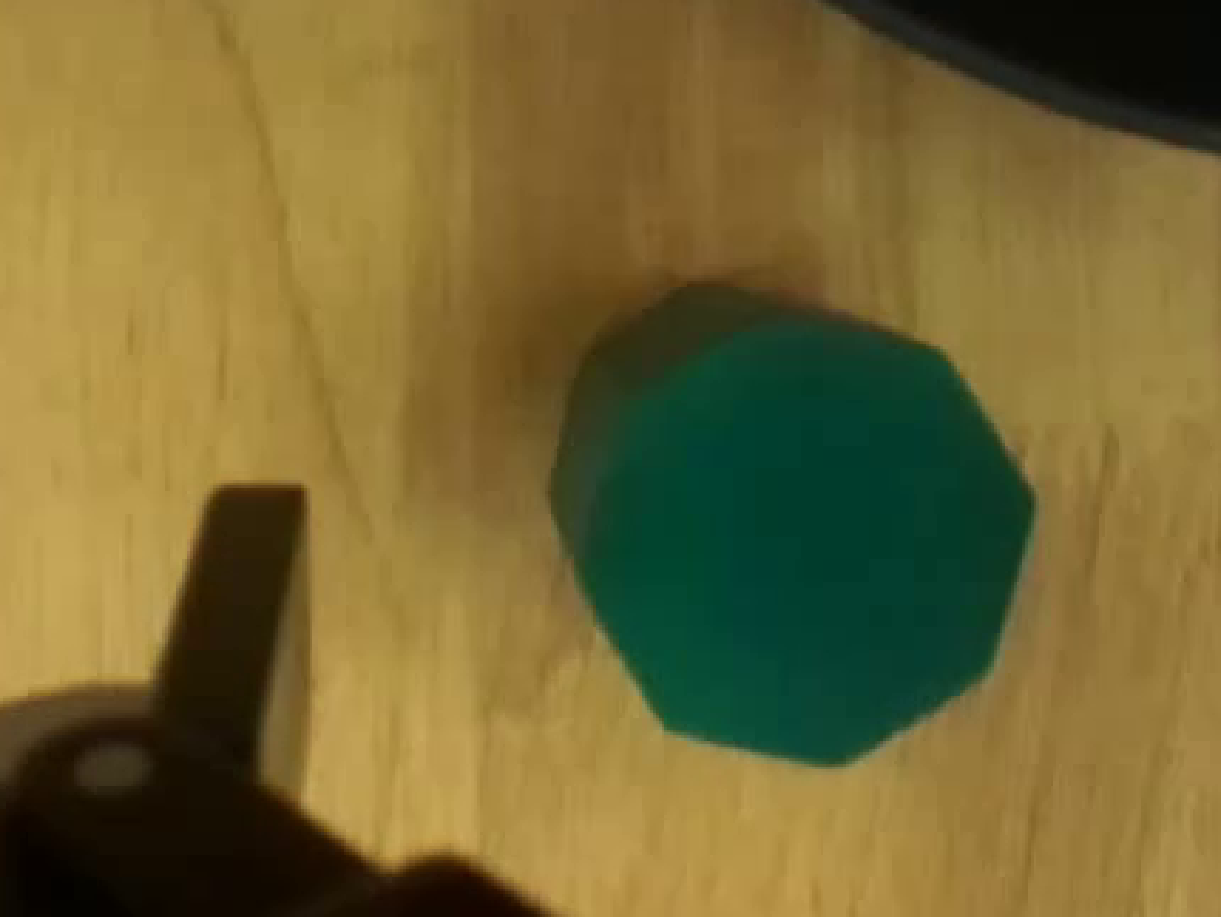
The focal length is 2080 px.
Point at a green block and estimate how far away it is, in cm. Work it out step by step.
Position in the image: (793, 503)
Opposite edges: (729, 743), (835, 319)
Span in pixels = √((835 − 729)² + (743 − 319)²) = 437 px
Real span ≈ 3.8 cm
Distance from the camera = focal length × real span ÷ span in pixels = 2080 × 3.8 ÷ 437 = 18.1 cm
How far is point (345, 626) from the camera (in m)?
0.217
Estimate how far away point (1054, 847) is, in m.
0.221
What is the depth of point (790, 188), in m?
0.214
